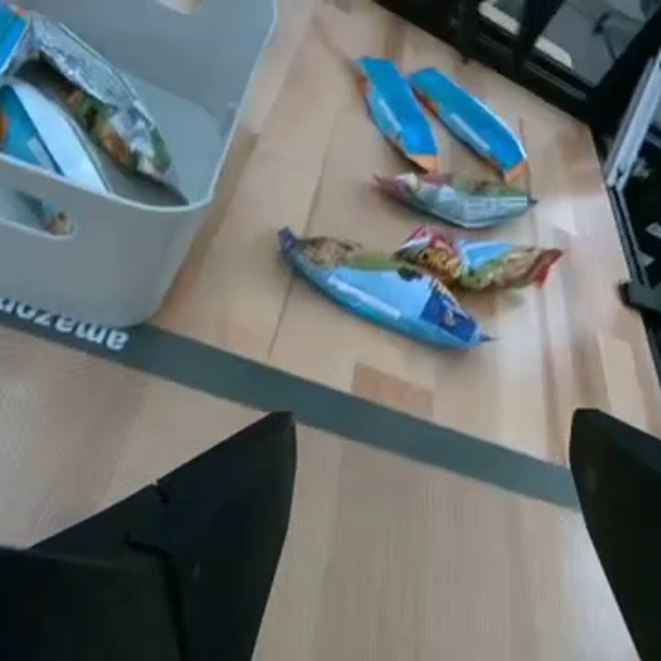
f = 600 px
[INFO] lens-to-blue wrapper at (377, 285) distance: 32 centimeters
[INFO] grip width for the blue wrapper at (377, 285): 4 centimeters
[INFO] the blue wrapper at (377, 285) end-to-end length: 12 centimeters
